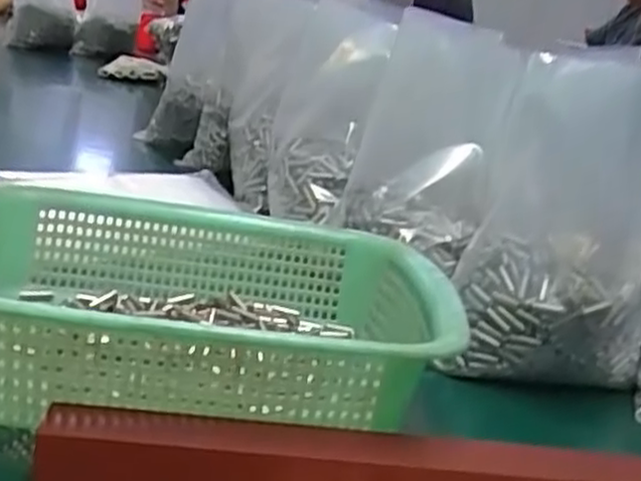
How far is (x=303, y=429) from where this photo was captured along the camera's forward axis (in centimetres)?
35.3

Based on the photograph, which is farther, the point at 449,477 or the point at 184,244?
the point at 184,244

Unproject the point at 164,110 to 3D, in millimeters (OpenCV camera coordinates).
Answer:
(-198, -165, 981)

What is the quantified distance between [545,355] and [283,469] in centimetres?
22.2

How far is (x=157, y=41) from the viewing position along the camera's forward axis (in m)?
1.591

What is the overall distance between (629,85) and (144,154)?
0.718 meters

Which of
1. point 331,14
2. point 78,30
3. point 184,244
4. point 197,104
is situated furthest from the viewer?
point 78,30

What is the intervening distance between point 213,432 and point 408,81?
1.265ft

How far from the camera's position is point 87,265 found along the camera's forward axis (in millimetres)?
536

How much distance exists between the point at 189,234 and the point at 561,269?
251 mm

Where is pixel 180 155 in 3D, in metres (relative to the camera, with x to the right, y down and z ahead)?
(-0.175, -0.106, 0.962)

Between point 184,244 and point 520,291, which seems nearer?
point 520,291

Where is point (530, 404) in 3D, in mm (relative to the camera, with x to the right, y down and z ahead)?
(146, 115, 528)

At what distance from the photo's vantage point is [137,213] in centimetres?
54.6

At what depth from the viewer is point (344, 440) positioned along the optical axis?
349 millimetres

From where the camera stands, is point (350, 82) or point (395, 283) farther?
point (350, 82)

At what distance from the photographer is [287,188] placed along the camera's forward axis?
686 millimetres

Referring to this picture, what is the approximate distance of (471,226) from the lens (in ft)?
1.870

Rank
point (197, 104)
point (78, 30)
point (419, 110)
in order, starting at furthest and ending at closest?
point (78, 30) → point (197, 104) → point (419, 110)

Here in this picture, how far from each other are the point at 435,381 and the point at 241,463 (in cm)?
22.0

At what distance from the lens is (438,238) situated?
0.565 m

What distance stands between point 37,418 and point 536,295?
301 millimetres

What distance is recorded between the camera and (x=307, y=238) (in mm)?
538
